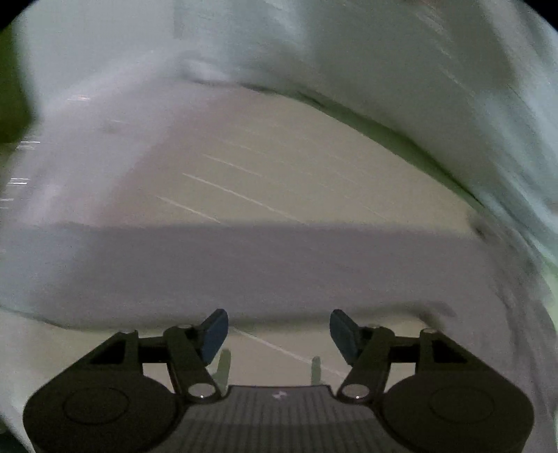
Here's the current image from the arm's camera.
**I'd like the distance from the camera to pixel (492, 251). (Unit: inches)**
roughly 13.6 in

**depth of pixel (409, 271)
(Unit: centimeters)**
roughly 29.6 cm

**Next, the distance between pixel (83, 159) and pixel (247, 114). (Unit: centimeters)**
roughly 30.6 cm

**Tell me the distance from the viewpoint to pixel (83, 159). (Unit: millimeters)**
roughly 285 mm

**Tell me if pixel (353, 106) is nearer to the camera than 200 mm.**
nope

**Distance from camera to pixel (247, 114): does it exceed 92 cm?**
nope

